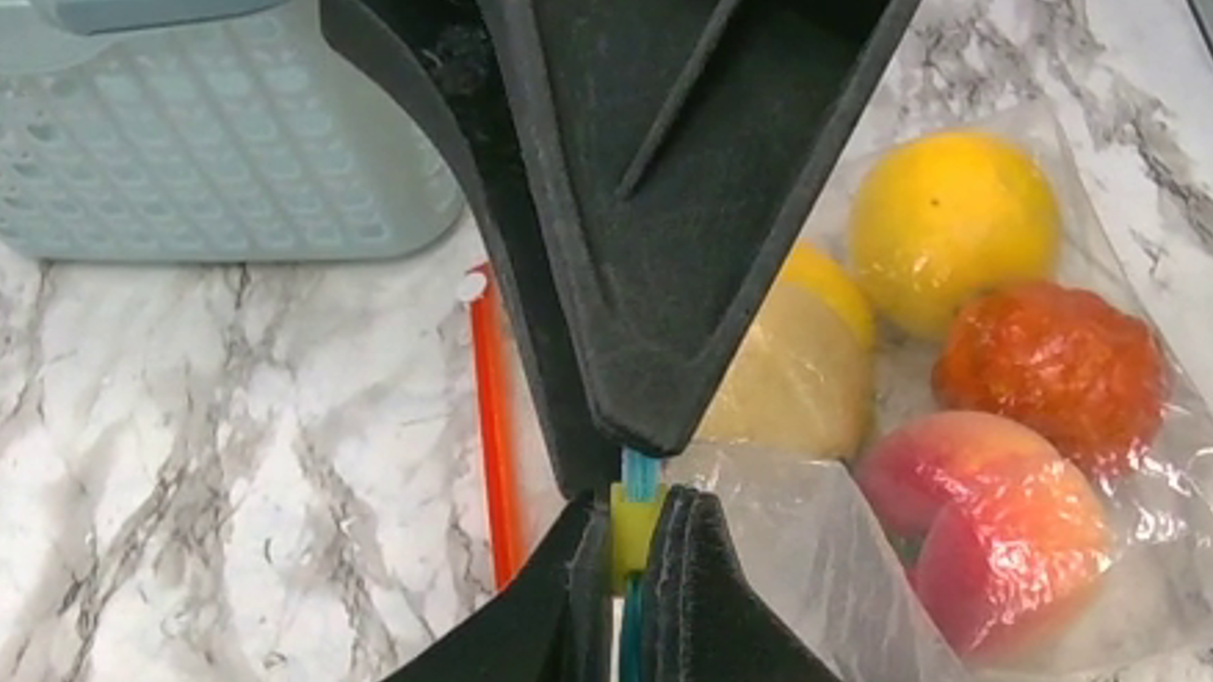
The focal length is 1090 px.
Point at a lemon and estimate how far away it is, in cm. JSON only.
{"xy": [954, 211], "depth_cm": 39.3}
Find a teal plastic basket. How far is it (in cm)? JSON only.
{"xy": [134, 95], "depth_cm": 40.1}
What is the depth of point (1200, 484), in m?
0.357
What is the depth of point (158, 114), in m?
0.410
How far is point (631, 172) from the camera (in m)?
0.151
